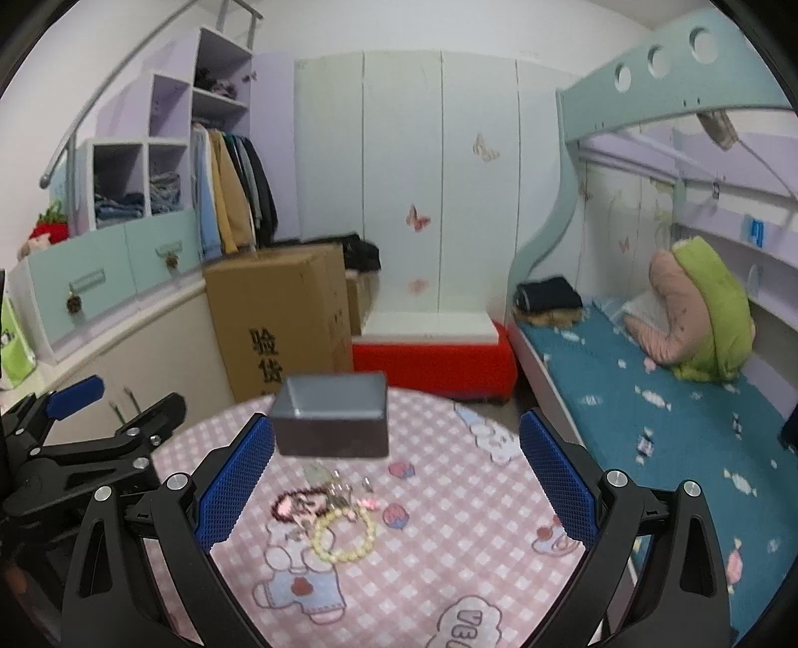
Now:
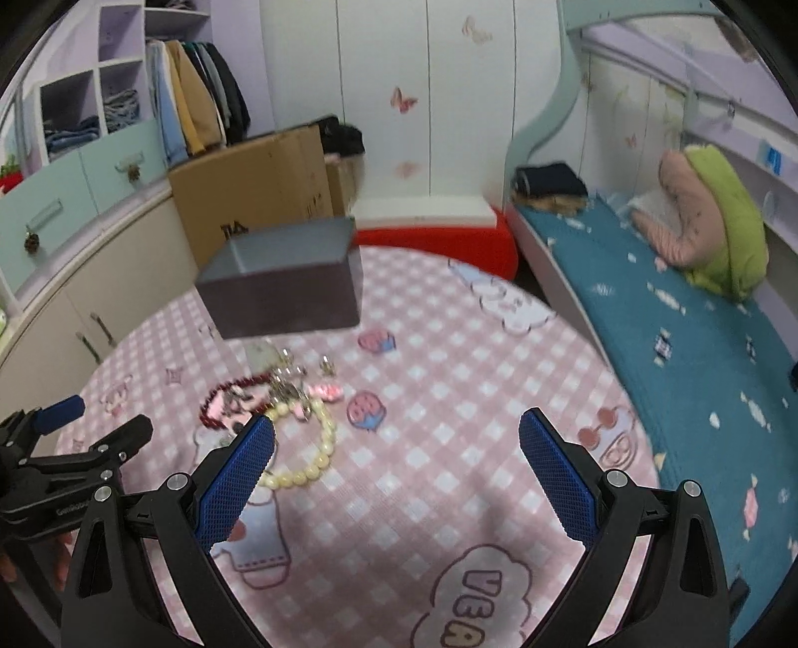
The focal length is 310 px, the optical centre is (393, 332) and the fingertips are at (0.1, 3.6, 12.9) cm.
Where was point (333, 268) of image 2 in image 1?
[375, 422]
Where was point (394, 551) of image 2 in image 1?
[414, 599]
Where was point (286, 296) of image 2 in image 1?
[337, 435]
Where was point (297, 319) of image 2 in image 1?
[342, 448]
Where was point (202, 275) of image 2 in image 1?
[270, 410]
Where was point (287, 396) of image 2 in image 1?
[340, 504]
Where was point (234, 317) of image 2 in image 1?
[293, 443]
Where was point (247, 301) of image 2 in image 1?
[304, 434]
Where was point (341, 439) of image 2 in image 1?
[379, 533]
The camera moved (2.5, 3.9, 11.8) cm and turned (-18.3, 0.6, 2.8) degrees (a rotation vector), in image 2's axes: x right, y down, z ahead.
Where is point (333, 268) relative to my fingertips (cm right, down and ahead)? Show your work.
Match in image 1: (375, 422)
Lens distortion: too large to triangulate
Estimated depth ~ 23.1 cm
Right of the camera ~ -4.6 cm
Down from the camera ~ -4.9 cm
From the fingertips = (right, down, depth) - fingertips = (-4.6, -4.9, 23.1) - (0.1, 3.6, 12.9) = (-4.7, -8.5, 10.2) cm
If I closed now, would that point be between the fingertips? no
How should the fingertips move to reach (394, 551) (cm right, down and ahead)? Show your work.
Match in image 1: (414, 599)
Lens distortion: too large to triangulate
Estimated depth ~ 13.7 cm
Right of the camera ~ 0.1 cm
Down from the camera ~ 11.9 cm
From the fingertips = (right, down, depth) - fingertips = (0.1, 11.9, 13.7) - (0.1, 3.6, 12.9) = (0.0, 8.3, 0.8) cm
If I closed now, would that point be between the fingertips? no
